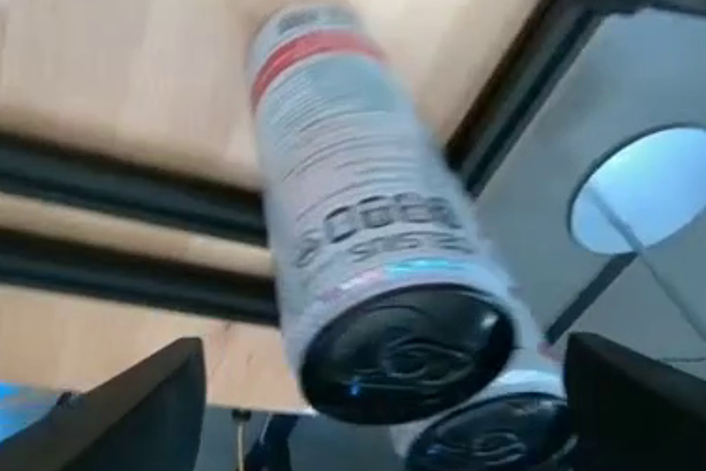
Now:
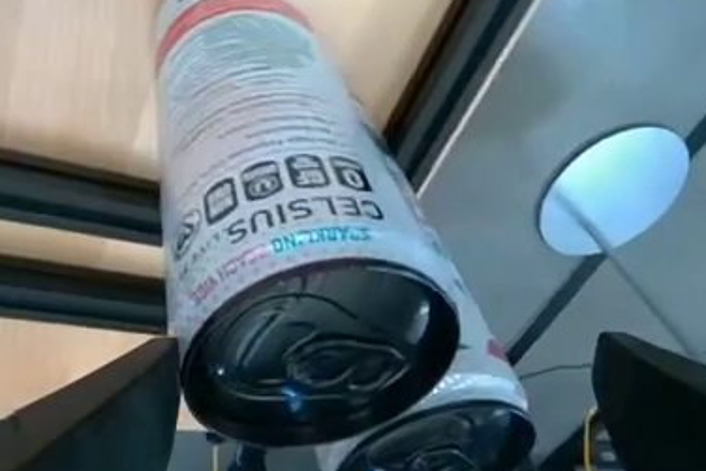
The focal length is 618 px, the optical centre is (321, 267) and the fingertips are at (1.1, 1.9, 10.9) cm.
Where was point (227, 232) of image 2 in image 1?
[349, 252]
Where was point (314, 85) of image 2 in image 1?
[408, 128]
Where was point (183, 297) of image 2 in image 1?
[309, 299]
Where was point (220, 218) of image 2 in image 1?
[342, 239]
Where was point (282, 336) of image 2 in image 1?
[381, 337]
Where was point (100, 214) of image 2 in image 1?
[193, 214]
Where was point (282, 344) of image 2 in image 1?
[380, 343]
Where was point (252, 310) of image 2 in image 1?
[364, 315]
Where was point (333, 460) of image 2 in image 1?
[405, 438]
